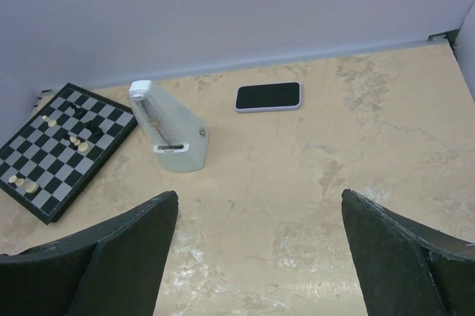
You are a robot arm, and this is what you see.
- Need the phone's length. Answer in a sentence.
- I make the phone about 5.8 inches.
